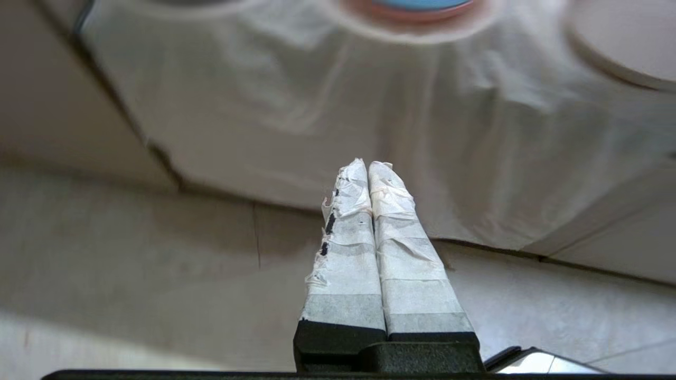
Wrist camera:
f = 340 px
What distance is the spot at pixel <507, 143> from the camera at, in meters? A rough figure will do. 0.43 meters
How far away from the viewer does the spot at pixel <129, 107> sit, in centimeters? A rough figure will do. 48 centimeters
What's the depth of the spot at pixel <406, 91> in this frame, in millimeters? 403 millimeters
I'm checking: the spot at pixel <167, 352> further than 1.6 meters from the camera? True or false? false
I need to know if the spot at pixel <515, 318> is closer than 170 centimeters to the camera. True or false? true
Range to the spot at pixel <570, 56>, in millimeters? 380 millimeters
